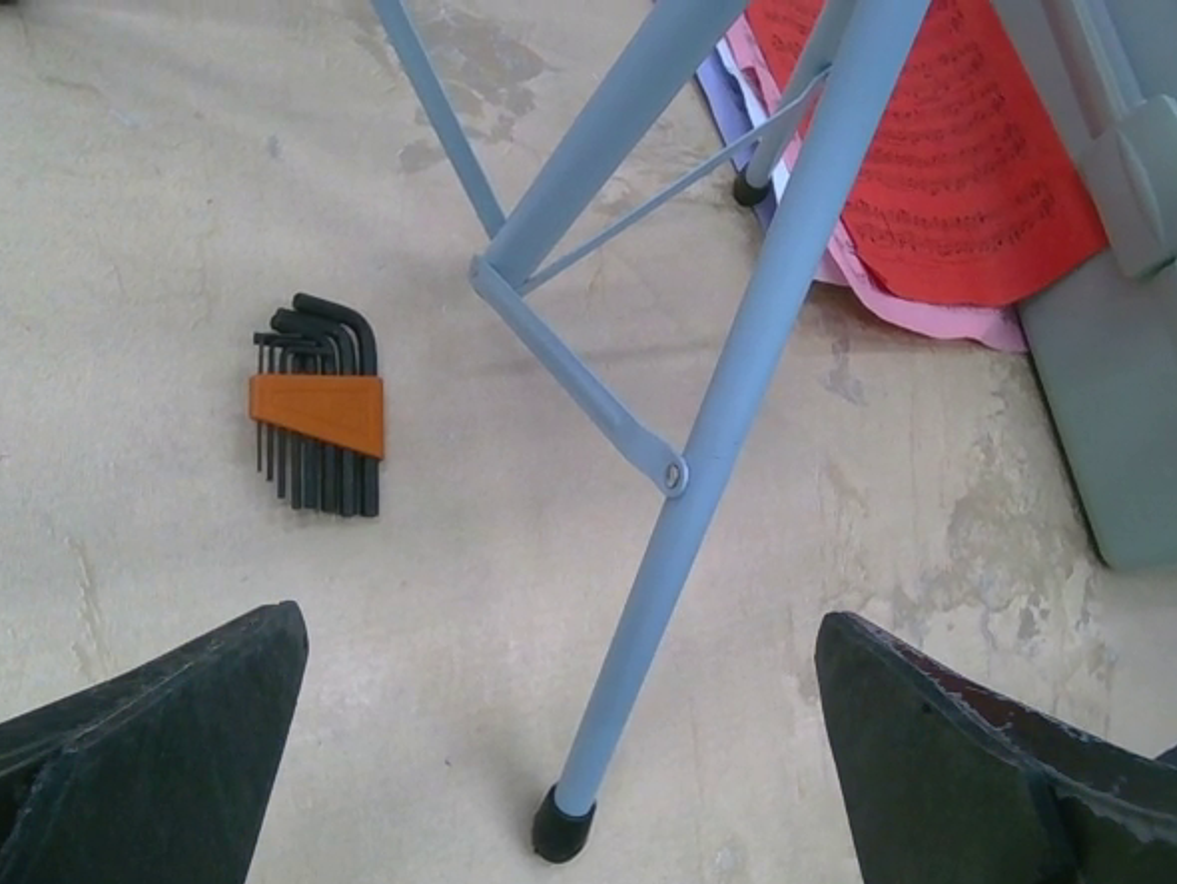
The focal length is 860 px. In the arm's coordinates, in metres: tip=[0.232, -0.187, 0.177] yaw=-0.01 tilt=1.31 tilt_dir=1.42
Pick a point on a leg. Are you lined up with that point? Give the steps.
Leg: at (629, 657)
Spot straight below the gripper: (337, 746)
Offset right in the picture: about 0.063 m
Offset up in the picture: about 0.020 m
Picture right, in the arm's axes = (cos(yaw), sin(yaw)) = (cos(-0.01), sin(-0.01)) = (1.000, -0.010)
Picture up, in the arm's axes = (-sin(yaw), cos(yaw)) = (0.010, 1.000)
Move = offset right * picture right + offset up * picture up = 0.063 * (1.000, -0.010) + 0.020 * (0.010, 1.000) = (0.063, 0.019) m
Goal = tip + move = (0.232, -0.187) + (0.063, 0.019) = (0.295, -0.168) m
Length of the move = sqrt(0.063^2 + 0.019^2) = 0.066 m
Lined up (within 0.02 m)? 0.066 >= 0.02, so no
